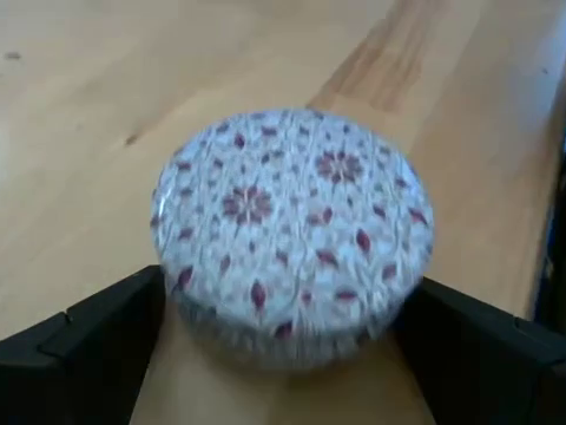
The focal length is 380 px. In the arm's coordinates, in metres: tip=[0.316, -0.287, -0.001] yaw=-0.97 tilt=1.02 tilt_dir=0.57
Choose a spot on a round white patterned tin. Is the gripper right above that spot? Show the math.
Round white patterned tin: at (293, 230)
Spot straight below the gripper: (273, 283)
Error right in the image ≈ 0.000 m
Error up in the image ≈ -0.006 m (measured in the arm's xy plane; from this camera angle, the point appears above the landing spot)
Image right, in the arm's axes = (cos(yaw), sin(yaw)) = (cos(-0.97), sin(-0.97)) = (0.565, -0.825)
Image up, in the arm's axes = (-sin(yaw), cos(yaw)) = (0.825, 0.565)
Move = error right × image right + error up × image up = 0.000 × (0.565, -0.825) + (-0.006) × (0.825, 0.565) = (-0.005, -0.003) m
New position = tip + move = (0.316, -0.287) + (-0.005, -0.003) = (0.311, -0.290) m
Length of the move = √((-0.005)² + (-0.003)²) = 0.006 m
Lined up (within 0.02 m)? 0.006 < 0.02, so yes
